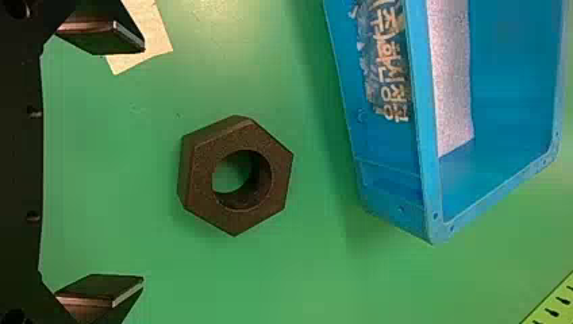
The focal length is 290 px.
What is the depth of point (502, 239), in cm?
55.1
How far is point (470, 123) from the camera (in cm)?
41.4
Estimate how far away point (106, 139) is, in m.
0.230
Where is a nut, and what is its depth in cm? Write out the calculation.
Location: (203, 165)
Endpoints: (227, 232), (240, 116)
Apparent size = sqrt((240 - 227)^2 + (232 - 116)^2) = 117 px
Real size: about 9.4 cm
Distance from the camera = focal length * real size / apparent size = 290 * 9.4 / 117 = 23.3 cm
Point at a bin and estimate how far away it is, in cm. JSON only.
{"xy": [425, 134], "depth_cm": 24.0}
